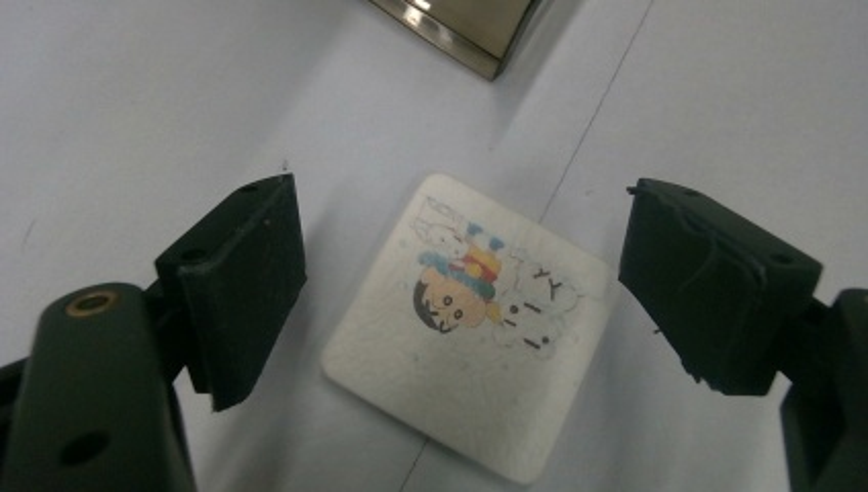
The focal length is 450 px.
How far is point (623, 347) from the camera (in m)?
0.11
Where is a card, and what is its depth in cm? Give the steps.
Position in the image: (461, 343)
Endpoints: (371, 267), (580, 384)
Size in the image = √((580 - 371)² + (384 - 267)²) = 240 px
Real size ≈ 5.8 cm
Depth = focal length · real size / size in the image = 450 · 5.8 / 240 = 10.9 cm
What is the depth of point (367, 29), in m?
0.13
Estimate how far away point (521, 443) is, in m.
0.10
